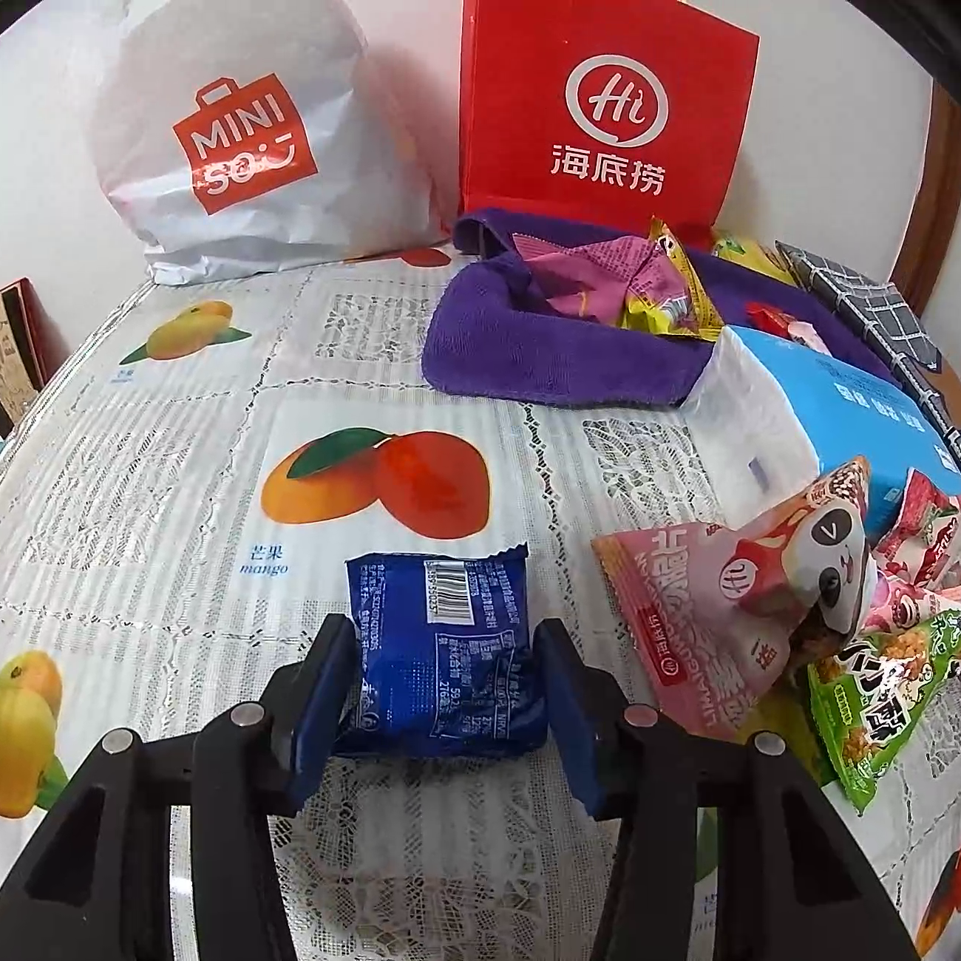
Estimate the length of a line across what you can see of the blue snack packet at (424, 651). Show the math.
Real size ≈ 3.9 cm
Edges: (361, 652), (530, 650)
Apparent size = √((530 − 361)² + (652 − 650)²) = 169 px
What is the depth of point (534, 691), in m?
0.098
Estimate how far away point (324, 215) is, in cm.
26.4
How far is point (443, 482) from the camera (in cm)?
16.3
